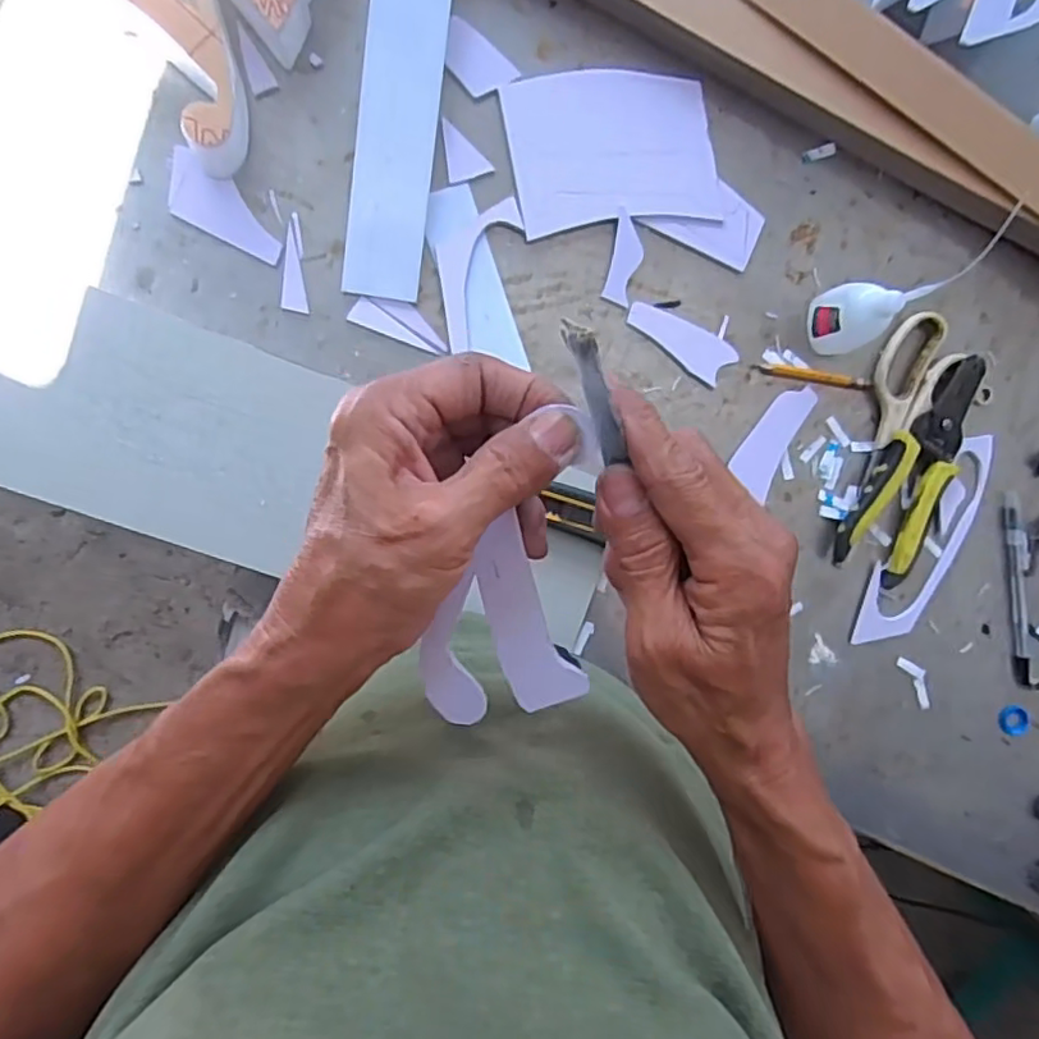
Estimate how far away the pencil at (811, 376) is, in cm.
51.9
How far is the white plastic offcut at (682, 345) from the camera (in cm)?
50.8
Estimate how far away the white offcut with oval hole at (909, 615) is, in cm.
54.1
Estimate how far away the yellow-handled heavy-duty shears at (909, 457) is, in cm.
52.8
